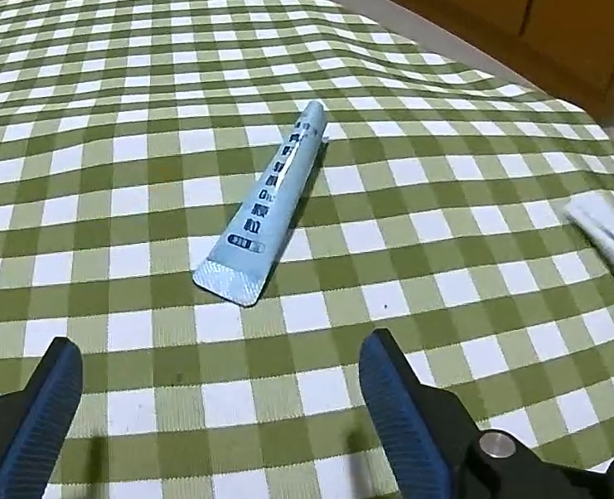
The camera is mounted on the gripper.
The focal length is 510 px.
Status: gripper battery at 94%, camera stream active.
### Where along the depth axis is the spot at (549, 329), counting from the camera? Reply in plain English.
The image puts the spot at (549, 329) at a depth of 17.2 cm.

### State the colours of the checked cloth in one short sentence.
The checked cloth is green and white.

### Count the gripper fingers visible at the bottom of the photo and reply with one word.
Two

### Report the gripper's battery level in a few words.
Battery at 94%

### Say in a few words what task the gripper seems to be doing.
Picking up a small tube

